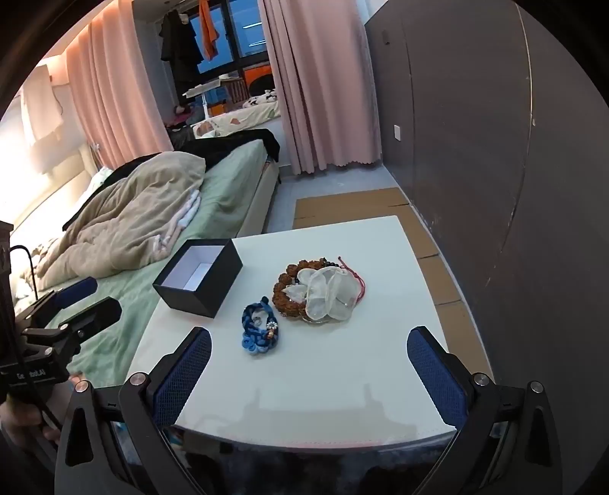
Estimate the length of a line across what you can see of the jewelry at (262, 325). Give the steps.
Physical span ≈ 4.5 cm
Endpoints: (242, 325), (278, 325)
Span in the image = 278 - 242 = 36 px
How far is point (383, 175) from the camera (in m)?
1.565
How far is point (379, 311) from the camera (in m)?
0.277
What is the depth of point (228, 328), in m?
0.304
